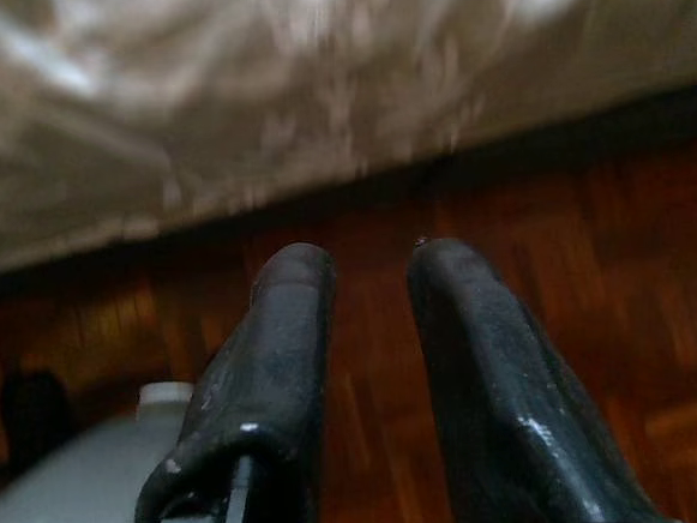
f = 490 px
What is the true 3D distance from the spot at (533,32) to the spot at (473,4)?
5.5cm
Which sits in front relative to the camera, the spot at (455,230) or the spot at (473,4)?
the spot at (473,4)
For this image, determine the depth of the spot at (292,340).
6.4cm
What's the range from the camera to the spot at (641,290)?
82.0cm
